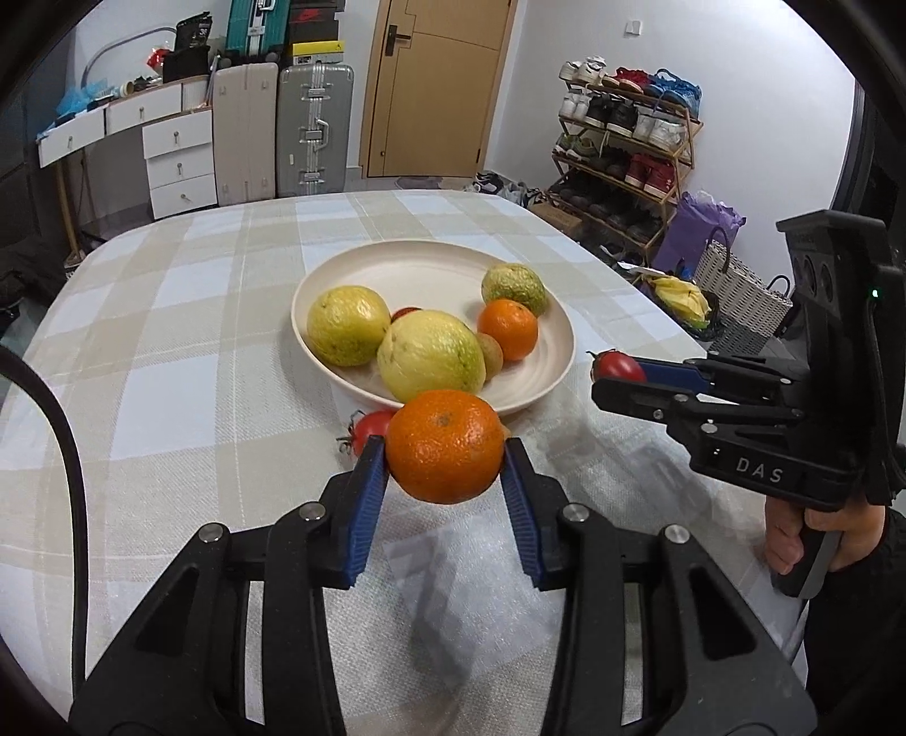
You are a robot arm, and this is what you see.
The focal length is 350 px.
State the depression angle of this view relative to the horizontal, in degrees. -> 43 degrees
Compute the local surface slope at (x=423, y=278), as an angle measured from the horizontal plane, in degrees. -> 4 degrees
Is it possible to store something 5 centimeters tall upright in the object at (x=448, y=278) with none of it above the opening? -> no
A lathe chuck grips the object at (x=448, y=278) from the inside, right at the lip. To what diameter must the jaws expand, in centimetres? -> 19 centimeters
